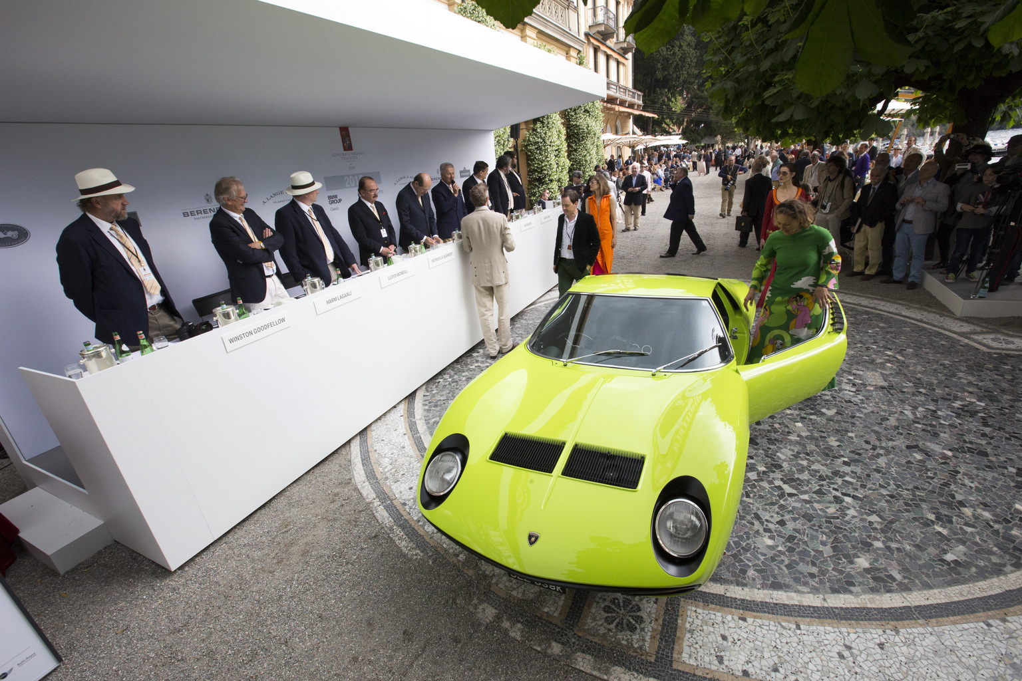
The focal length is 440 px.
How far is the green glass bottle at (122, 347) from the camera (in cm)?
260.2
